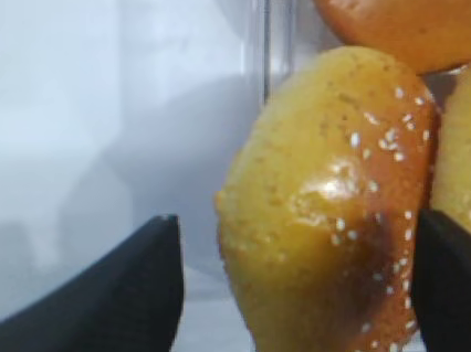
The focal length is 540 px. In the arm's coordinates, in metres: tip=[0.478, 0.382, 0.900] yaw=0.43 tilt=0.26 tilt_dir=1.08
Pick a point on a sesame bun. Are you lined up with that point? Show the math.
Sesame bun: at (325, 219)
Where the gripper would land: (297, 274)
Error right in the picture ≈ 0.006 m
Error up in the picture ≈ 0.013 m
Picture right, in the arm's axes = (cos(yaw), sin(yaw)) = (cos(0.43), sin(0.43)) = (0.909, 0.417)
Picture up, in the arm's axes = (-sin(yaw), cos(yaw)) = (-0.417, 0.909)
Move = error right × picture right + error up × picture up = 0.006 × (0.909, 0.417) + 0.013 × (-0.417, 0.909) = (0.000, 0.014) m
Goal = tip + move = (0.478, 0.382) + (0.000, 0.014) = (0.478, 0.396) m
Distance to move = √(0.000² + 0.014²) = 0.014 m
Lined up (within 0.02 m)? 0.014 < 0.02, so yes
